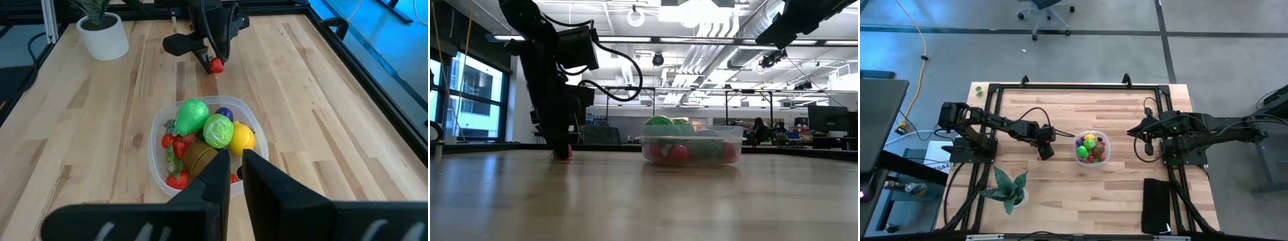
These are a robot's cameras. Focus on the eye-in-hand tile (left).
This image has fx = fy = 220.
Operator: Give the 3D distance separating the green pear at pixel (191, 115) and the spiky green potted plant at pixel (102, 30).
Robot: 34.0 cm
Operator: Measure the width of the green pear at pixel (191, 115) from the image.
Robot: 5.3 cm
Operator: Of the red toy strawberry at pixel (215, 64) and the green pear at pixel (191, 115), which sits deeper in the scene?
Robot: The red toy strawberry
